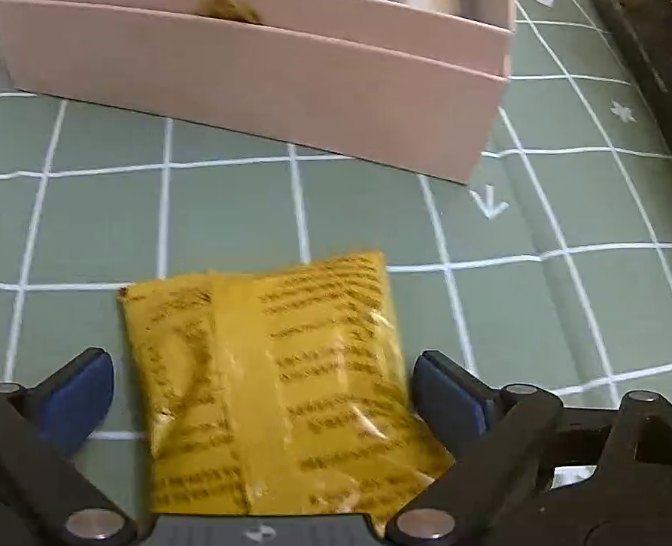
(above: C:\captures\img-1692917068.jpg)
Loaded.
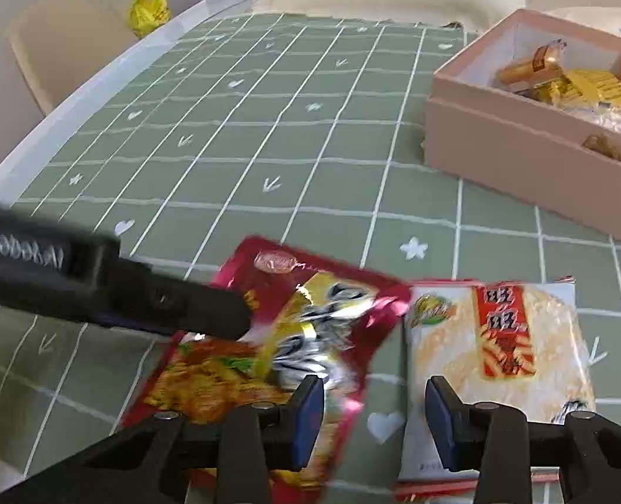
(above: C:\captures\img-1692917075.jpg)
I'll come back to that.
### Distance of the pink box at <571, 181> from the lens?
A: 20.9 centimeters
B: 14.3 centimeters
A

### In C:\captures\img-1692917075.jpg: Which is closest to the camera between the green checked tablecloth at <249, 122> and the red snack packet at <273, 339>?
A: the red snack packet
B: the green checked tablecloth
A

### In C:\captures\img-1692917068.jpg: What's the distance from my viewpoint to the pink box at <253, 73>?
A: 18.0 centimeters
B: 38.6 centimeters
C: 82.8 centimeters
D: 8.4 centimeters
A

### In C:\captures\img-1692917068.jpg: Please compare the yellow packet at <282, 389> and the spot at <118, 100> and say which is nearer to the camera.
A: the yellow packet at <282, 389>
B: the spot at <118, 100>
A

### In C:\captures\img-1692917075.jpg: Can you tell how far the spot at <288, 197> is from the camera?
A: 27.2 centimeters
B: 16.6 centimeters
A

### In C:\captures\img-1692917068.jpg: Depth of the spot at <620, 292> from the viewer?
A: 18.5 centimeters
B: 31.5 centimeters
A

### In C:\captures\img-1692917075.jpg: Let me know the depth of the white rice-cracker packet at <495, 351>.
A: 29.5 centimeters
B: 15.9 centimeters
B

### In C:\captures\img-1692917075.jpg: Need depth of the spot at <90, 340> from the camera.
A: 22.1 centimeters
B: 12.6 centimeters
A

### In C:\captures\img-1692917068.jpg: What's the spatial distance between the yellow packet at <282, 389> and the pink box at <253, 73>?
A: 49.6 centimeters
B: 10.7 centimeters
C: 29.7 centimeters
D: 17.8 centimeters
B

